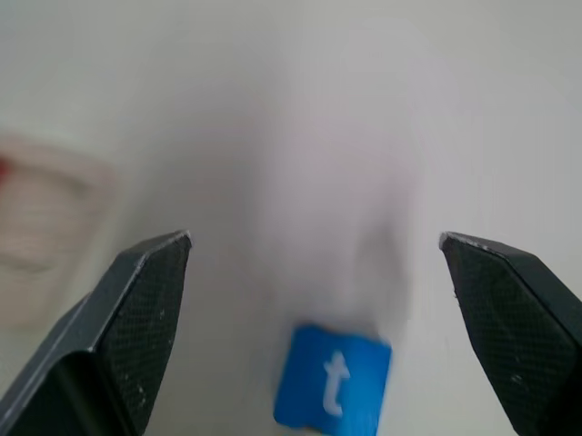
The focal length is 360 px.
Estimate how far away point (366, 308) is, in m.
0.114
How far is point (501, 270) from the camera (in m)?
0.072
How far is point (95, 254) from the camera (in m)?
0.115
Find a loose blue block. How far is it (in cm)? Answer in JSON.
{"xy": [334, 378], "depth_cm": 10.5}
